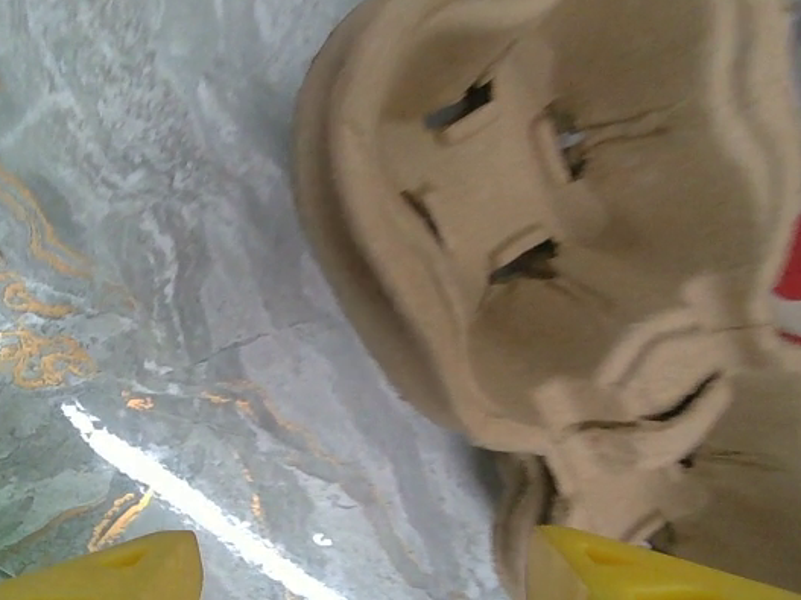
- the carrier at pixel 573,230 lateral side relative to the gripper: right
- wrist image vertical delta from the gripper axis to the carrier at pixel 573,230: up by 2.7 cm
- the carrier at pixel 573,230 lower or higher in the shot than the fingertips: higher
